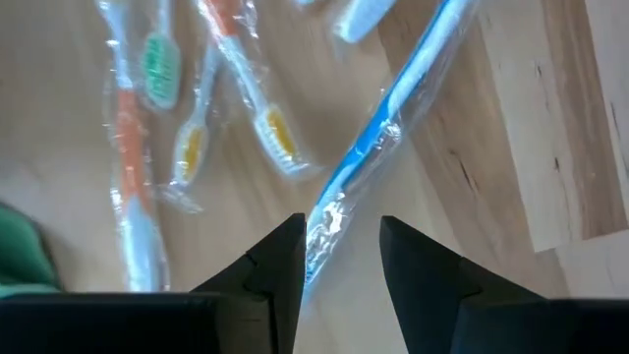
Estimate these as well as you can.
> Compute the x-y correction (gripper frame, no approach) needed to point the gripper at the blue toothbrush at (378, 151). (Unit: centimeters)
1.9 centimetres right, 1.6 centimetres up
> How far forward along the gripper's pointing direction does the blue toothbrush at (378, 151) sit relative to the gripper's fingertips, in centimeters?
approximately 5.0 centimetres
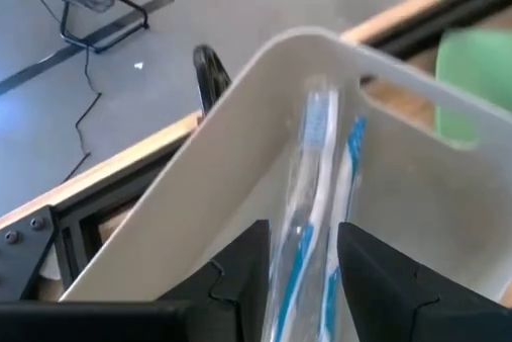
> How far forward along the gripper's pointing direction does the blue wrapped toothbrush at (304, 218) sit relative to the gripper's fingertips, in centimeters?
approximately 5.2 centimetres
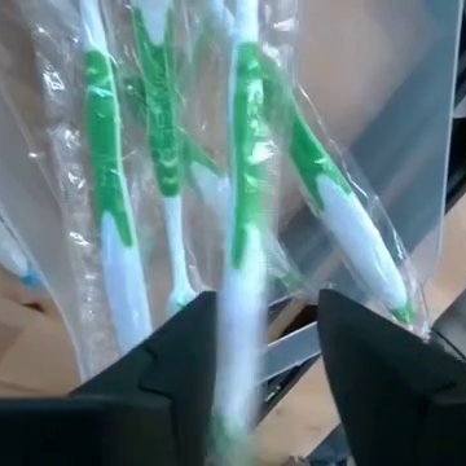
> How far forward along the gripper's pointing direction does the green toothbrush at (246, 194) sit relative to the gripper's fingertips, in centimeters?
approximately 1.9 centimetres
